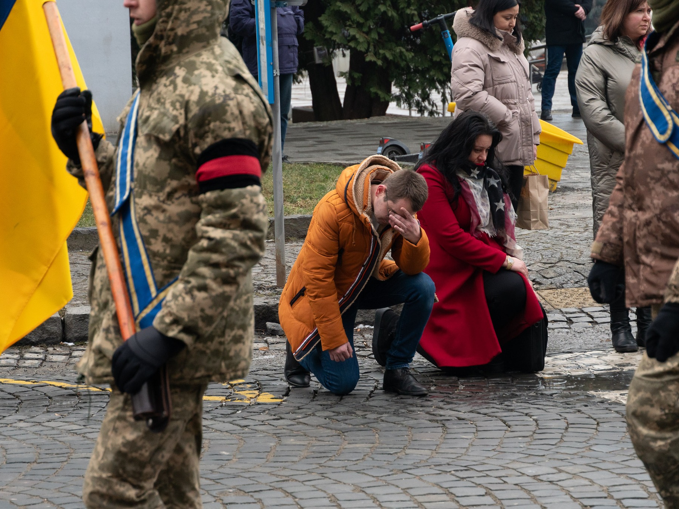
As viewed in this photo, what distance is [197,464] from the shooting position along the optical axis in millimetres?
5704

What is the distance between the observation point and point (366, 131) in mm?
30812

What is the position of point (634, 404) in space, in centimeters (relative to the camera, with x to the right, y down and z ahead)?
(83, 42, 595)

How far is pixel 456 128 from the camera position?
11.5 metres

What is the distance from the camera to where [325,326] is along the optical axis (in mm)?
10352

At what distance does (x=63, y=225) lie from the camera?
6791mm

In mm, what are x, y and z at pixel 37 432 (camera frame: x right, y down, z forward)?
(-1339, 790, 9440)

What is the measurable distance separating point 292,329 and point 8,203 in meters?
4.07

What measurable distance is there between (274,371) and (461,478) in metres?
3.80

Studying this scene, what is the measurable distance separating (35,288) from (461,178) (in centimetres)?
495

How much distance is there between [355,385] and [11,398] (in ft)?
5.75

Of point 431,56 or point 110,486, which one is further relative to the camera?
point 431,56

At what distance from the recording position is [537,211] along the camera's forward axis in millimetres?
14693

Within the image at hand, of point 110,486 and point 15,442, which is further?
point 15,442

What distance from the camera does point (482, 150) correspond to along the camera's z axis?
1153 cm

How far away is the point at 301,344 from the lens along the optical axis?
34.8 feet

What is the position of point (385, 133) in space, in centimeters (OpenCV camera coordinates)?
(64, -170, 2989)

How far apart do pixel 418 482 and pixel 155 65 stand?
312 cm

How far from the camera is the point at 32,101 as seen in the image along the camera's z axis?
692 centimetres

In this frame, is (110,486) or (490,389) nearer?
(110,486)

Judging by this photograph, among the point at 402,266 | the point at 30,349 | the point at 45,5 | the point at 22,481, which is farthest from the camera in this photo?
the point at 30,349

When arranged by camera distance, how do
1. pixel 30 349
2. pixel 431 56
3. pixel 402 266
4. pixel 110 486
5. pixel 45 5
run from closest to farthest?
pixel 110 486 < pixel 45 5 < pixel 402 266 < pixel 30 349 < pixel 431 56

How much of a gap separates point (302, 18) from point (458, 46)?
10711mm
